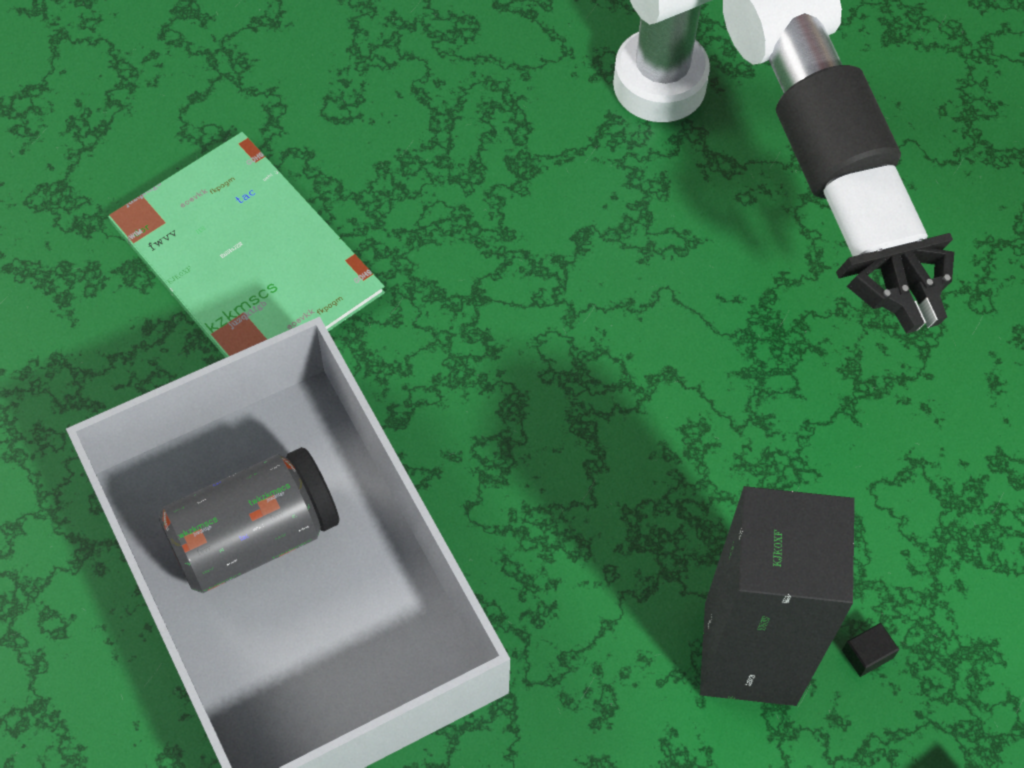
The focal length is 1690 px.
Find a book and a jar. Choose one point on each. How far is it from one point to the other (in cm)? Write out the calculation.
Book: at (244, 249), depth ≈ 136.1 cm
Jar: at (248, 519), depth ≈ 118.8 cm
Offset across the image ≈ 20.5 cm
Depth offset = 136.1 − 118.8 = 17.3 cm
Straight-line distance = √(offset across the image² + depth offset²) = √(20.5² + 17.3²) = 26.8 cm
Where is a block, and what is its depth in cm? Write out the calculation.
Pixel: (870, 649)
Edges: (849, 661), (890, 638)
Apparent span = √((890 − 849)² + (661 − 638)²) = 47 px
Real span ≈ 3.3 cm
Depth = focal length × real span / apparent span = 1690 × 3.3 / 47 = 118.7 cm
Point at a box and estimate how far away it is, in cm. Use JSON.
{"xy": [777, 594], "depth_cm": 102.0}
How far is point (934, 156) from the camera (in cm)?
142.7
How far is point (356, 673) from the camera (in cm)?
120.5
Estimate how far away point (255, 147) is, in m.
1.408
